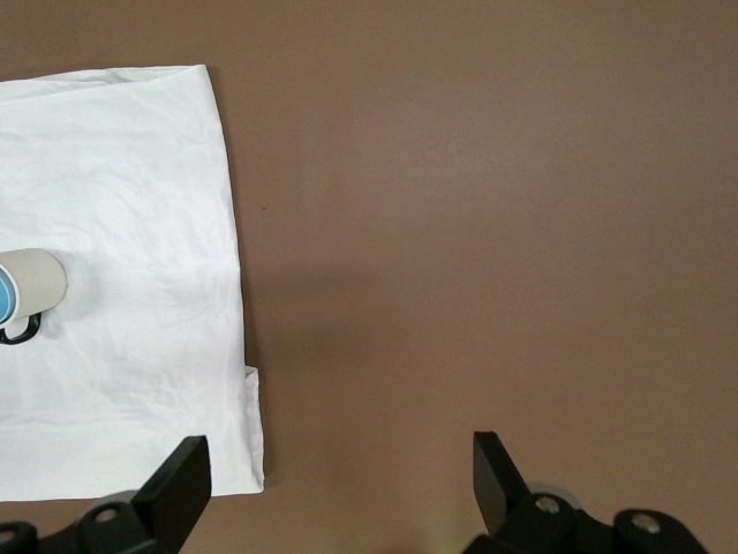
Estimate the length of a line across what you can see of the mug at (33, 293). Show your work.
Physical span ≈ 12.1 cm
Opposite edges: (33, 248), (33, 336)
Span in the image = 336 − 248 = 88 px
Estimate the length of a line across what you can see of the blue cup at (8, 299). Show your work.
Physical span ≈ 5.2 cm
Opposite edges: (8, 276), (8, 319)
Span in the image = 319 − 276 = 43 px
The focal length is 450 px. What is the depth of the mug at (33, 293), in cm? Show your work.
Depth = focal length × physical span ÷ span in the image = 450 × 12.1 ÷ 88 = 61.9 cm
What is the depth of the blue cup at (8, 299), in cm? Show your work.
Depth = focal length × physical span ÷ span in the image = 450 × 5.2 ÷ 43 = 54.4 cm
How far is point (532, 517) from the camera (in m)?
0.100
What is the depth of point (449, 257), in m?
0.611
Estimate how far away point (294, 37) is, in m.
0.574
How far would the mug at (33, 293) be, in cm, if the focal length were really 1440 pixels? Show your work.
Depth = focal length × physical span ÷ span in the image = 1440 × 12.1 ÷ 88 = 198.0 cm
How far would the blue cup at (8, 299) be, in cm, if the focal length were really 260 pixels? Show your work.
Depth = focal length × physical span ÷ span in the image = 260 × 5.2 ÷ 43 = 31.4 cm
